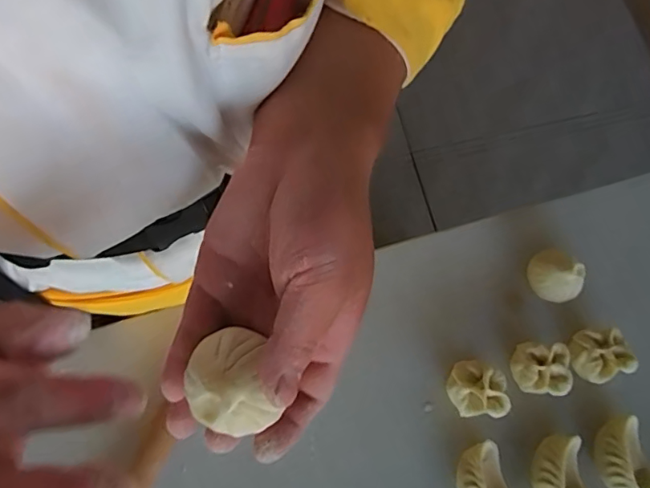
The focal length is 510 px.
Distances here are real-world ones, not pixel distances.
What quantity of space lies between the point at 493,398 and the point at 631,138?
4.318 ft

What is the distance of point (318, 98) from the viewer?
241mm

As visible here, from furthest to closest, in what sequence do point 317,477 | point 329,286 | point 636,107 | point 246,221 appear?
1. point 636,107
2. point 317,477
3. point 246,221
4. point 329,286

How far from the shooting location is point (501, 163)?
154.0 centimetres

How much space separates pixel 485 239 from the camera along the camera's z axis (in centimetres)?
49.2

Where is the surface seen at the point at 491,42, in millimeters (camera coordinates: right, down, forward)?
(512, -618, 1576)

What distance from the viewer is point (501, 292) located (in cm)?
48.8

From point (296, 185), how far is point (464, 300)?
12.46 inches

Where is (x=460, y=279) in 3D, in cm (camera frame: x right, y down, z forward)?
(12.9, 3.4, 49.0)

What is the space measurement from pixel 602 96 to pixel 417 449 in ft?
4.663

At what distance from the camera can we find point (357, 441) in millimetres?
451

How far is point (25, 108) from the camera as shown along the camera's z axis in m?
0.202

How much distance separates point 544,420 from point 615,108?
1.327 m

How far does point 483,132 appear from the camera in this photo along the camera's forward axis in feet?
5.155

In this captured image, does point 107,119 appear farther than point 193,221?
No

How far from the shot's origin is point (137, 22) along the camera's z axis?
0.185m

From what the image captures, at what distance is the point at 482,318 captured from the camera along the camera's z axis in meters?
0.484

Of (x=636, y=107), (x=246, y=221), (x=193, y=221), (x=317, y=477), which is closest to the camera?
(x=246, y=221)

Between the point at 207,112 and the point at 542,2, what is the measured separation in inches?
64.96

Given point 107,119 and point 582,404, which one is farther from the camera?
point 582,404

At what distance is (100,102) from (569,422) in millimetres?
453

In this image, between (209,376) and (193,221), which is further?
(193,221)

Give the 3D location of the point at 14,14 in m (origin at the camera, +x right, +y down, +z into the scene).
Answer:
(-0.102, -0.076, 0.169)
